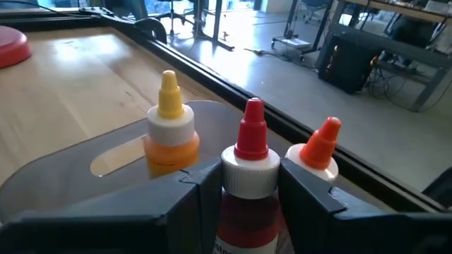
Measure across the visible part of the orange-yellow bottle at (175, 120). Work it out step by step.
Physical size ~ 2.6 cm
Edge pixels: (148, 126), (193, 117)
Size in pixels = sqrt((193 - 148)**2 + (126 - 117)**2) = 46 px
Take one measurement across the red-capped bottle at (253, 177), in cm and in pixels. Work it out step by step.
Physical size ~ 2.3 cm
Edge pixels: (223, 175), (276, 179)
Size in pixels = sqrt((276 - 223)**2 + (179 - 175)**2) = 53 px
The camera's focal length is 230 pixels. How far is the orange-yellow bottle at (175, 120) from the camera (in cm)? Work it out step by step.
Distance = focal length * physical size / size in pixels = 230 * 2.6 / 46 = 13.0 cm
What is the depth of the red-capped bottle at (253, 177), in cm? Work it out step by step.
Distance = focal length * physical size / size in pixels = 230 * 2.3 / 53 = 10.0 cm
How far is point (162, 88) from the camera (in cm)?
12.6
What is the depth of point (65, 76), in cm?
34.1
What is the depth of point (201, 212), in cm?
6.5
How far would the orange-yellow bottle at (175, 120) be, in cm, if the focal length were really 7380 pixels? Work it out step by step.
Distance = focal length * physical size / size in pixels = 7380 * 2.6 / 46 = 417.1 cm
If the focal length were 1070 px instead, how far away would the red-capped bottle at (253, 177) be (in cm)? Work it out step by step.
Distance = focal length * physical size / size in pixels = 1070 * 2.3 / 53 = 46.4 cm
